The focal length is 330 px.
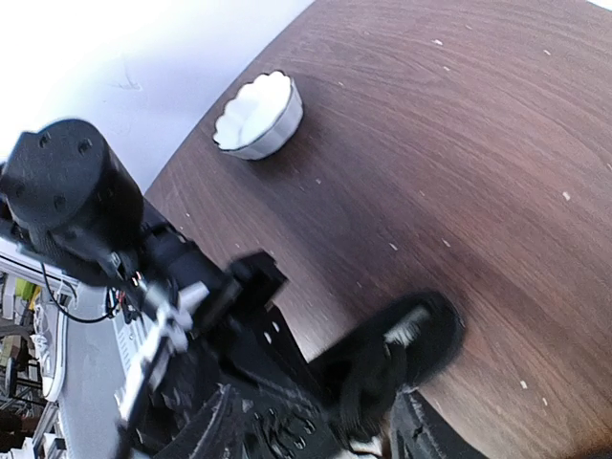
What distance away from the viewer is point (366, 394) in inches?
7.45

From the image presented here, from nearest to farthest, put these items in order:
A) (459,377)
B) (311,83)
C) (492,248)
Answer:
(459,377), (492,248), (311,83)

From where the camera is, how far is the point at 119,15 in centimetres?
43.9

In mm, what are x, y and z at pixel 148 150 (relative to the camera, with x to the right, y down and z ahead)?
(-346, -164, 621)

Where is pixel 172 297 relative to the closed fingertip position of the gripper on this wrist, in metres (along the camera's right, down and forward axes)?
(-0.077, -0.016, 0.072)

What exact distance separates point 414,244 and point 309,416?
165 millimetres

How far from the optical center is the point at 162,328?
0.120m

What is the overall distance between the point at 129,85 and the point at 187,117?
0.144 m

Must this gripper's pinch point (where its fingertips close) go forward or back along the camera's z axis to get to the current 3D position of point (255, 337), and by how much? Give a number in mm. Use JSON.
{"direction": "forward", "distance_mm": 73}

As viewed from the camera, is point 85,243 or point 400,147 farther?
point 400,147

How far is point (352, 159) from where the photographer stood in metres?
0.345

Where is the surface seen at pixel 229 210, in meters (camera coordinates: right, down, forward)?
(-0.108, -0.022, 0.426)

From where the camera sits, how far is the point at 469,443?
0.594 feet

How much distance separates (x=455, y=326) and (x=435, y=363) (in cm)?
2.8

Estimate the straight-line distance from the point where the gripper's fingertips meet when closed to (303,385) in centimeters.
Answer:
9.2

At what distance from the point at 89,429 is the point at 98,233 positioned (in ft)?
1.936

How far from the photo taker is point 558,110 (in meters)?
0.232

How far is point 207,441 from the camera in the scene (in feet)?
0.210

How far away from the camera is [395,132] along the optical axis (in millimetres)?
327

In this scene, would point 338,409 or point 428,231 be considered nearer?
point 338,409

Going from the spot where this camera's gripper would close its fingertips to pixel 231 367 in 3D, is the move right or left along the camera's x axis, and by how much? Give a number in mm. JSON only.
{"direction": "left", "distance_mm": 45}

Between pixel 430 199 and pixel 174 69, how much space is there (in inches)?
21.56

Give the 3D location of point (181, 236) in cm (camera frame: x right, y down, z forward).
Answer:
(-8.2, 0.6, 19.4)

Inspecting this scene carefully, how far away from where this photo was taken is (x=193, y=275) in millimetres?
175

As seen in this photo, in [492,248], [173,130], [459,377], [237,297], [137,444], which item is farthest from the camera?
[173,130]

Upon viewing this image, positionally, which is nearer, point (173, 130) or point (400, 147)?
point (400, 147)

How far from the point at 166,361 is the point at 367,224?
229mm
